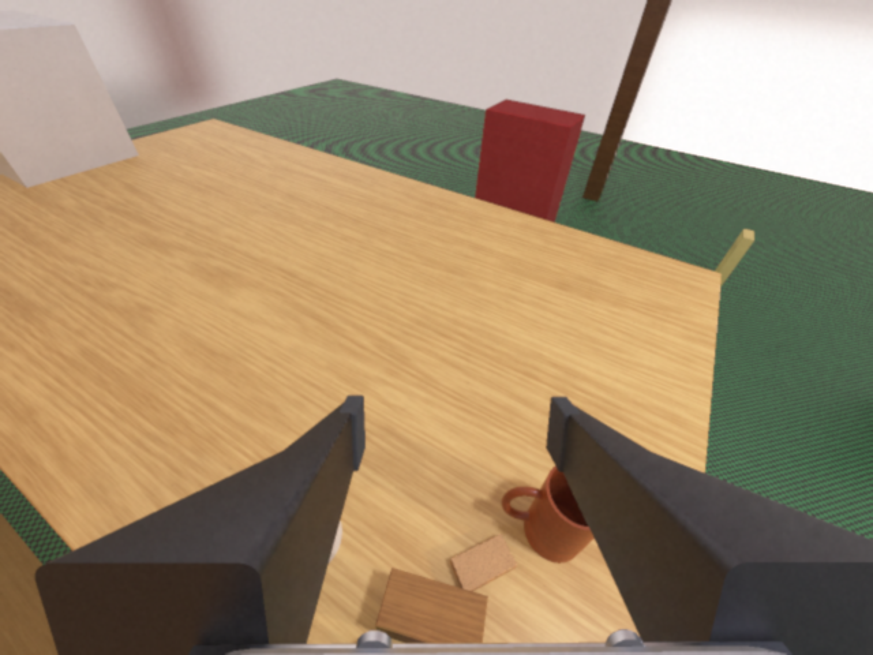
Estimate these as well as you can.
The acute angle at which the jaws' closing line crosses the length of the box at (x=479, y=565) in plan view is 24 degrees.
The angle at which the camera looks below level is 44 degrees.
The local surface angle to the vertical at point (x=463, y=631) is 90 degrees.
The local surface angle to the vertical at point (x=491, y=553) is 90 degrees.
